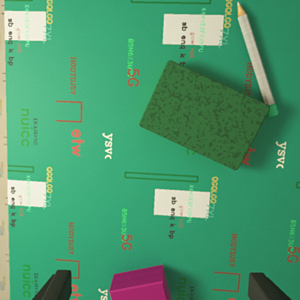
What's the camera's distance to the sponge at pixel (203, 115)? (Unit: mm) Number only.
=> 271
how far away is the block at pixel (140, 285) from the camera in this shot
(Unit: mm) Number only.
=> 287
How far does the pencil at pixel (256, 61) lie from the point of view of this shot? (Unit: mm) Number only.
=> 279
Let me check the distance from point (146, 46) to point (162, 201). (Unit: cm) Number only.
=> 14.8
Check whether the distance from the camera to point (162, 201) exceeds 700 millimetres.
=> no
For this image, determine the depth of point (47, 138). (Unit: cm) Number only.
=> 30.3
